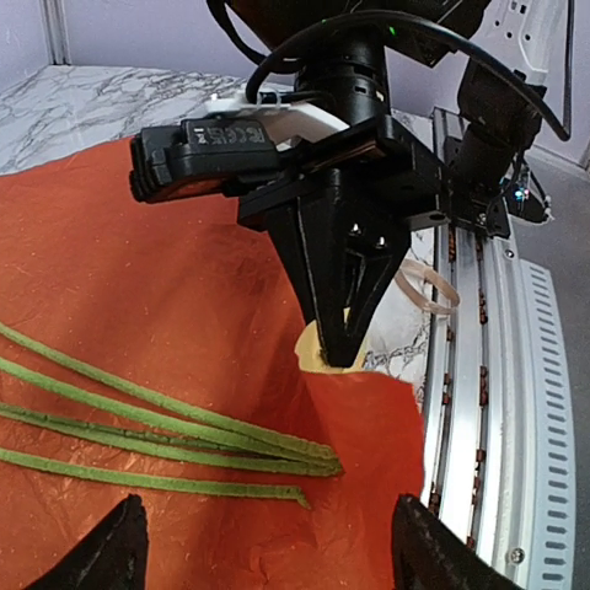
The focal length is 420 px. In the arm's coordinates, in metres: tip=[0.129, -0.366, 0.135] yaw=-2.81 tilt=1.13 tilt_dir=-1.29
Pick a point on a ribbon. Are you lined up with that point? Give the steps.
Ribbon: pixel (428, 291)
Going straight down, the gripper lands at: (248, 558)
Offset right in the picture ≈ 0.140 m
Offset up in the picture ≈ 0.188 m
Picture right, in the arm's axes = (cos(yaw), sin(yaw)) = (cos(-2.81), sin(-2.81)) = (-0.946, -0.326)
Picture up, in the arm's axes = (-sin(yaw), cos(yaw)) = (0.326, -0.946)
Move = offset right × picture right + offset up × picture up = 0.140 × (-0.946, -0.326) + 0.188 × (0.326, -0.946) = (-0.071, -0.223) m
Target = tip + move = (0.129, -0.366) + (-0.071, -0.223) = (0.058, -0.589) m
Length of the move = √((-0.071)² + (-0.223)²) = 0.234 m
Lined up (within 0.02 m)? 0.234 ≥ 0.02, so no
